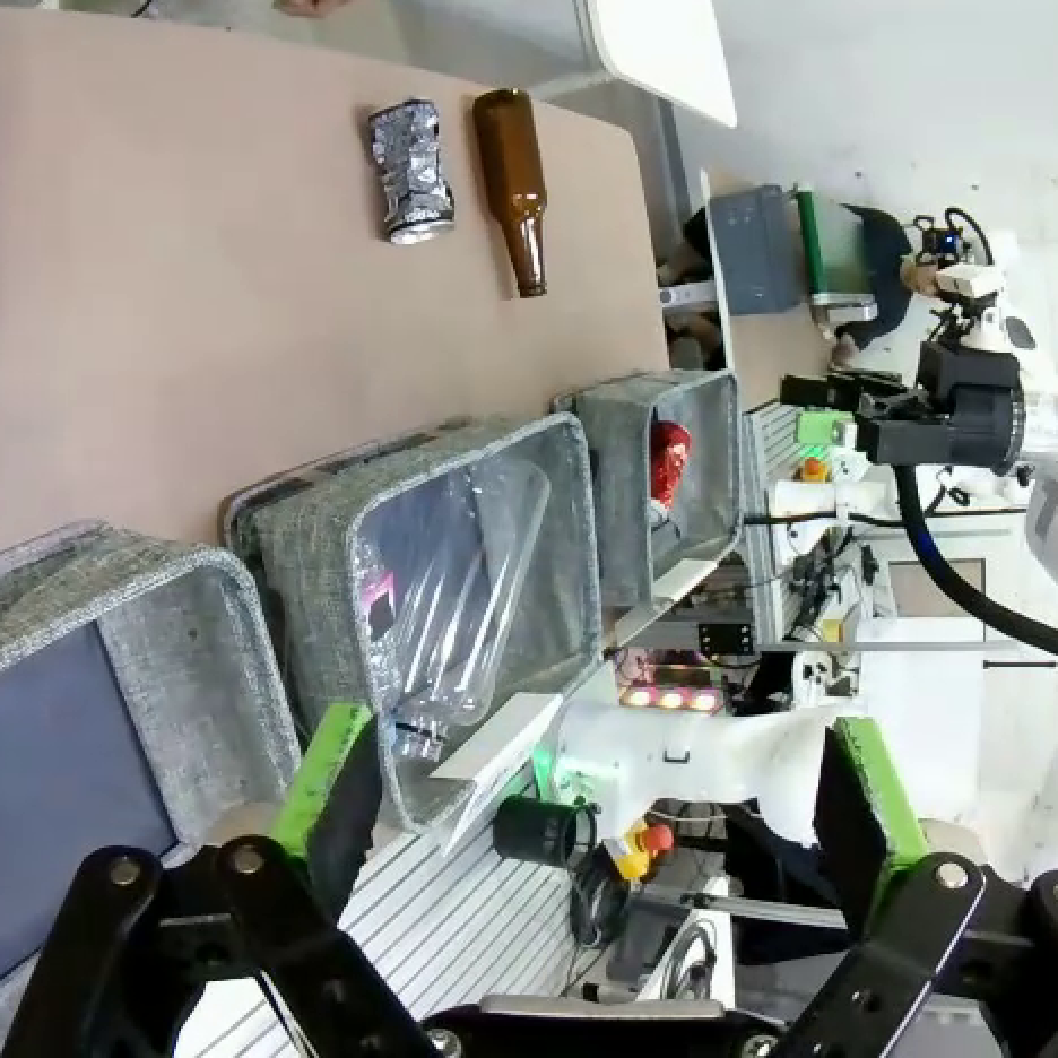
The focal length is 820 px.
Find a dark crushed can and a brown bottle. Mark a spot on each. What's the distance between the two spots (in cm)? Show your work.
Dark crushed can: at (403, 129), depth ≈ 55.8 cm
Brown bottle: at (505, 120), depth ≈ 67.4 cm
Difference in the image plane ≈ 9.7 cm
Depth difference = 67.4 - 55.8 = 11.6 cm
Distance = sqrt(difference in the image plane^2 + depth difference^2) = sqrt(9.7^2 + 11.6^2) = 15.1 cm
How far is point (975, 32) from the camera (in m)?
2.320
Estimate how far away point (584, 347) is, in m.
0.859
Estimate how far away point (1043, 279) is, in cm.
250.6
